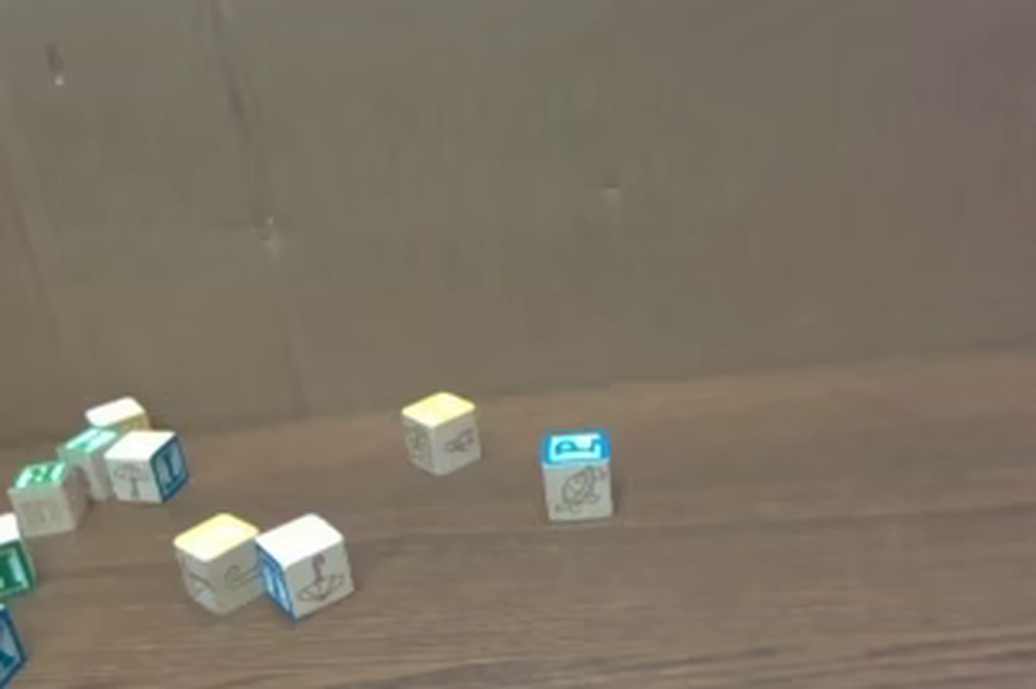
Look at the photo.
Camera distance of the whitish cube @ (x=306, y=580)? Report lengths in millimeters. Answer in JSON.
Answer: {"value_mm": 453}
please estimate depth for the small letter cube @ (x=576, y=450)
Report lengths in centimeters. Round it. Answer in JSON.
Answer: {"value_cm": 48}
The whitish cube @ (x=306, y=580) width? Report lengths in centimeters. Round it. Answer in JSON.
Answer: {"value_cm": 4}
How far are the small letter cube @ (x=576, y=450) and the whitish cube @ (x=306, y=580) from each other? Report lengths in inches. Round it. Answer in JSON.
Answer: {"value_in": 5}
